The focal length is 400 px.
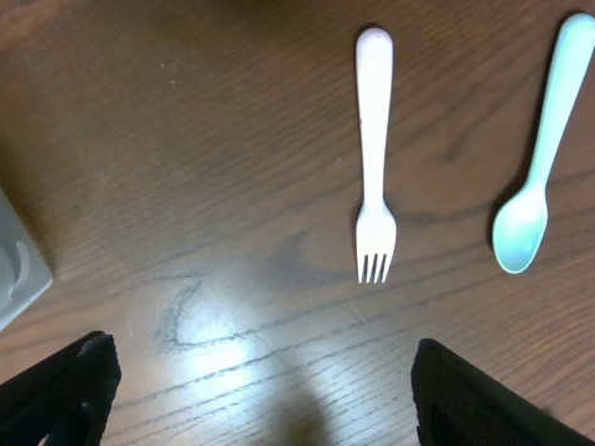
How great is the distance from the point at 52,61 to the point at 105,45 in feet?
0.113

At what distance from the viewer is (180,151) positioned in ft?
0.813

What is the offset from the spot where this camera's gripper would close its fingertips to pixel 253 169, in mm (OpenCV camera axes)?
(-19, -69, 160)

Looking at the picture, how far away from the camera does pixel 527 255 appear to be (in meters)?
0.274

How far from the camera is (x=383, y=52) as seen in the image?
9.53 inches

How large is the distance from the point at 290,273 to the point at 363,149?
0.306 ft

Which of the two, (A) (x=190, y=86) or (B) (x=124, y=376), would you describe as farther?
(B) (x=124, y=376)

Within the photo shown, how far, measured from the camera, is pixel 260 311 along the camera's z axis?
27.4 cm

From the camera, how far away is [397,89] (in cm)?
25.4

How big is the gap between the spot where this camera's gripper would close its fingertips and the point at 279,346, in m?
0.193

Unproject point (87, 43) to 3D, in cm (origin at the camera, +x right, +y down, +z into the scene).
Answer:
(-12.7, -10.8, 22.9)

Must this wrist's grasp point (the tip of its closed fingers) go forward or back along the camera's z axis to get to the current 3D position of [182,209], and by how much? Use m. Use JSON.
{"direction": "forward", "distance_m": 0.161}

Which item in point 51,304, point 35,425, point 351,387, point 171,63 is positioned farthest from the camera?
point 351,387

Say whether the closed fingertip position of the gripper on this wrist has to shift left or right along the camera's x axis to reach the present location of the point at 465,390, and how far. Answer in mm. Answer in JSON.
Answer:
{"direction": "right", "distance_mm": 39}

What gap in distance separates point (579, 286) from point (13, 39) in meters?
0.401

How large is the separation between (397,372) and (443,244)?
9.7 centimetres

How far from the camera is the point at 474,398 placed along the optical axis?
73mm

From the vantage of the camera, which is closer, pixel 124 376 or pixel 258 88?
pixel 258 88

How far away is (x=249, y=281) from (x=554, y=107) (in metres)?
0.219

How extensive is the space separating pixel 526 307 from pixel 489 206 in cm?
7.9

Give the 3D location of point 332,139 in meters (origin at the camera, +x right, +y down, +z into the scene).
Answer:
(0.022, -0.053, 0.256)

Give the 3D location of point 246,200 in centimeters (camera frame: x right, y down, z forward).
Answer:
(-3.4, -1.5, 25.8)

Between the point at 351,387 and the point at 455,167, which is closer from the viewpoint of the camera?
the point at 455,167

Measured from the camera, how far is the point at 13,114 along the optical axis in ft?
0.763

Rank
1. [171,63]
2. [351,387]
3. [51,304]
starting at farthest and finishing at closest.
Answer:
[351,387]
[51,304]
[171,63]

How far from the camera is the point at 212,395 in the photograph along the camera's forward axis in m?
0.284

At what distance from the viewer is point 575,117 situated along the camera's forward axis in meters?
0.269
